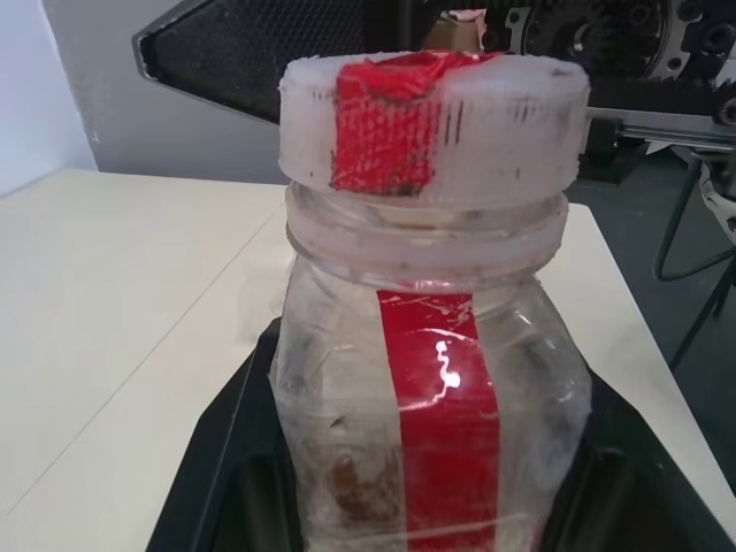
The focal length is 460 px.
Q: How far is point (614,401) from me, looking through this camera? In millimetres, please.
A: 66
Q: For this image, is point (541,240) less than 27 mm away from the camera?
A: Nope
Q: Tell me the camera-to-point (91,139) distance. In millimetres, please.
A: 763
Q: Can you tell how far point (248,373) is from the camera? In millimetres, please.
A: 69
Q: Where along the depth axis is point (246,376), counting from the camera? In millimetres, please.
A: 69
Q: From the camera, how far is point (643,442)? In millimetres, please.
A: 61
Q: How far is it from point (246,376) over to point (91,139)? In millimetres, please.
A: 866
